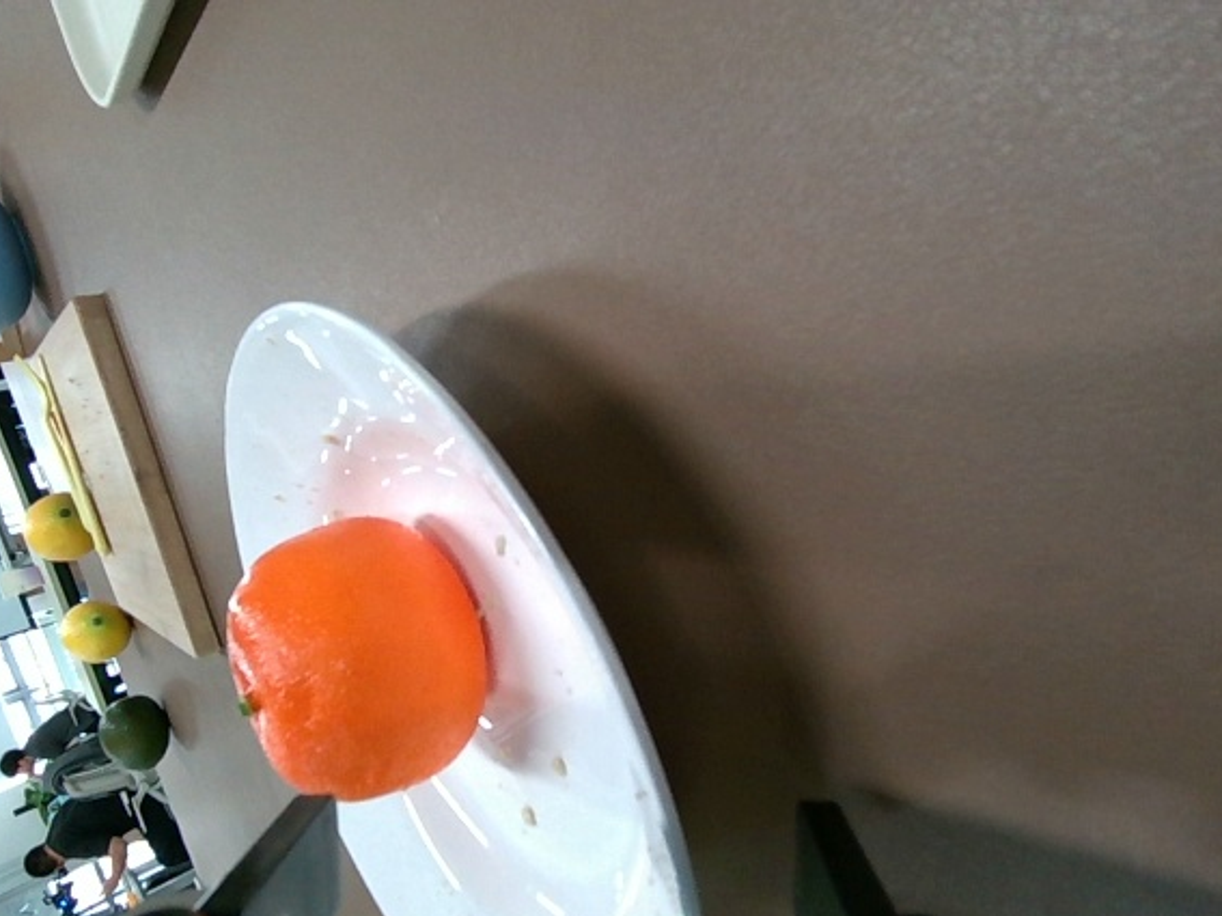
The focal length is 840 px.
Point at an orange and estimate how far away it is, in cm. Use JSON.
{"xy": [356, 651], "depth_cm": 19.5}
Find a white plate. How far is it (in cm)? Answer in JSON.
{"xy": [529, 873], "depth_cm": 24.1}
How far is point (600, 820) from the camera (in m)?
0.205
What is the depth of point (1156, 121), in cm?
8.3
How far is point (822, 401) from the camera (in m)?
0.124
